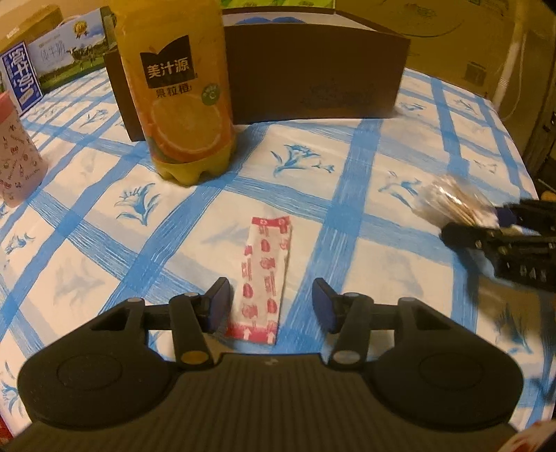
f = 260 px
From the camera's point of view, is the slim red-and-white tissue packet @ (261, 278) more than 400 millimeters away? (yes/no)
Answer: No.
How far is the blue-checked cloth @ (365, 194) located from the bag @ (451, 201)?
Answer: About 78 millimeters.
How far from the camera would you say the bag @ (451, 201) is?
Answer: About 178 millimeters.
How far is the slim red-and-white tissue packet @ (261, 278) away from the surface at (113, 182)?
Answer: About 186 millimeters.
